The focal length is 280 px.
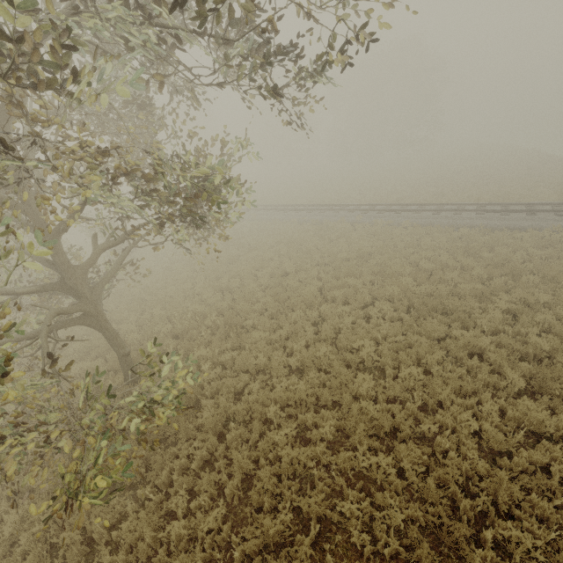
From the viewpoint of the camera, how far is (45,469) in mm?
4555

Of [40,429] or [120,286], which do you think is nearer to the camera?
[40,429]

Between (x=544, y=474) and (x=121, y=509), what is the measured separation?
8.65 meters

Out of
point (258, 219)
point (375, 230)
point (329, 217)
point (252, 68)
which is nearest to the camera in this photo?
point (252, 68)

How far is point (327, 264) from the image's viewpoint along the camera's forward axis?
629 inches

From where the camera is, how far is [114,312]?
1335cm

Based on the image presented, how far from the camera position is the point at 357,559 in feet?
16.1

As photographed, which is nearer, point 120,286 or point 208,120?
point 120,286

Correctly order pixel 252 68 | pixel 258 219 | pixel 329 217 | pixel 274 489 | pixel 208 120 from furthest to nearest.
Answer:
pixel 208 120 → pixel 258 219 → pixel 329 217 → pixel 274 489 → pixel 252 68

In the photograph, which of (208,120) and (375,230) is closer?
(375,230)

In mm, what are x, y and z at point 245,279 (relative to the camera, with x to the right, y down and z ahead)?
(-1870, -115, 14773)

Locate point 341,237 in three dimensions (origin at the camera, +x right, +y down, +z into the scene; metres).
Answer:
(3.98, -2.93, 18.58)

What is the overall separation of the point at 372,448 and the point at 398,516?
4.91 feet

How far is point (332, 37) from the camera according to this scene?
365 cm

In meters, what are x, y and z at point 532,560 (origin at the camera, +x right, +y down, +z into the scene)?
(3.94, 4.38, 4.42)

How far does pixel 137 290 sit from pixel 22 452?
12369 mm

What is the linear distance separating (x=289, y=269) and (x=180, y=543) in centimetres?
1152

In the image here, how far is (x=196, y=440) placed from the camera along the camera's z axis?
7152 mm

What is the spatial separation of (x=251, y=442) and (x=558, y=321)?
9.81 metres

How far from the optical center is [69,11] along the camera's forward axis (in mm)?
4371
